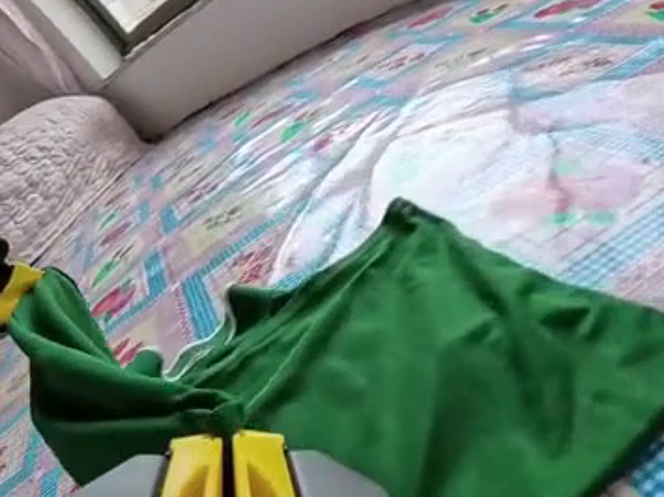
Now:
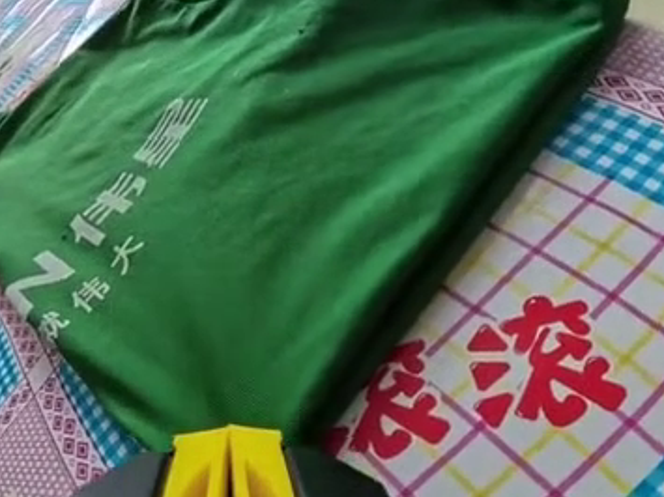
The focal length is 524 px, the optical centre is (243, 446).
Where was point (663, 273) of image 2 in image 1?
out of view
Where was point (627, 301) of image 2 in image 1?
out of view
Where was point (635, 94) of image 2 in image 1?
out of view
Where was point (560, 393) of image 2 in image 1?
out of view
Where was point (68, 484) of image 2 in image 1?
out of view
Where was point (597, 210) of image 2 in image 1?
out of view
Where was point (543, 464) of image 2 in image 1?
out of view
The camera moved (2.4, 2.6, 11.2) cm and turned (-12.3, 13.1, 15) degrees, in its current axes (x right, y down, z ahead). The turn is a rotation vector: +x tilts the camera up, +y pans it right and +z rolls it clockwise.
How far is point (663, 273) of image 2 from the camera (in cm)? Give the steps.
Match in image 1: out of view, so can't triangulate
Depth by eye ~ 12.3 cm
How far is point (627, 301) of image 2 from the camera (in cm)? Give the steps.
Match in image 1: out of view, so can't triangulate
Depth by eye ~ 12.8 cm
